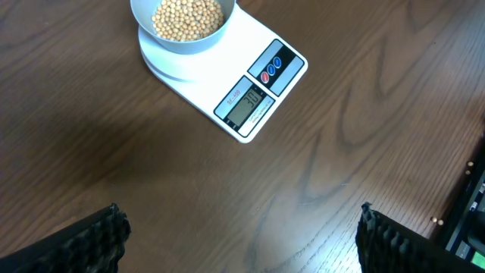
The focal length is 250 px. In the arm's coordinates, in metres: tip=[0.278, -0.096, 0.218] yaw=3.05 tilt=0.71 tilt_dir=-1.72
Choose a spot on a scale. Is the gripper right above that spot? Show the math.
Scale: at (236, 79)
Where the gripper would land: (234, 207)
Gap right in the image ≈ 0.000 m
Gap up in the image ≈ 0.166 m
Image right, in the arm's axes = (cos(yaw), sin(yaw)) = (cos(3.05), sin(3.05)) = (-0.996, 0.091)
Image up, in the arm's axes = (-sin(yaw), cos(yaw)) = (-0.091, -0.996)
Move = gap right * image right + gap up * image up = 0.000 * (-0.996, 0.091) + 0.166 * (-0.091, -0.996) = (-0.015, -0.165) m
New position = tip + move = (0.278, -0.096) + (-0.015, -0.165) = (0.263, -0.261) m
Length of the move = sqrt((-0.015)^2 + (-0.165)^2) = 0.166 m
Lined up (within 0.02 m)? 0.166 >= 0.02, so no
